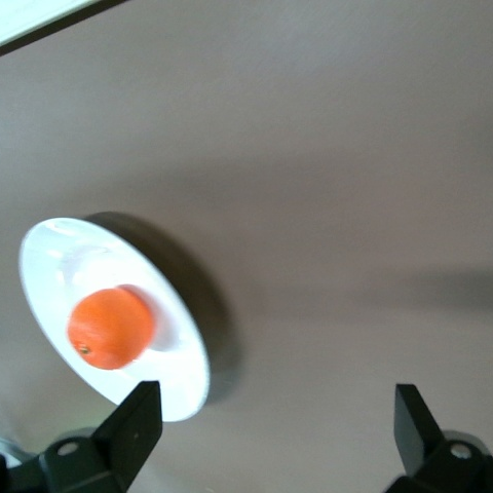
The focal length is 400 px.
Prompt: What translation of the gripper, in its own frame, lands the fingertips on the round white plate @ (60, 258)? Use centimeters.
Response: Left: 22.2cm, then up: 2.6cm, then forward: 21.7cm.

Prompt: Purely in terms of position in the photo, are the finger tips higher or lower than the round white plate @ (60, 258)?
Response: Lower.

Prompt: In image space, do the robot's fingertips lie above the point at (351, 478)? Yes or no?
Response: Yes.

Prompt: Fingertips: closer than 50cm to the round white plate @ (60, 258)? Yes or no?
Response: Yes.

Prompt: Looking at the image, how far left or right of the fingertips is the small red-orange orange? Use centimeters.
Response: Left: 15.5cm.

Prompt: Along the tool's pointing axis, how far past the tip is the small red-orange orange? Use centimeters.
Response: 17.0cm.

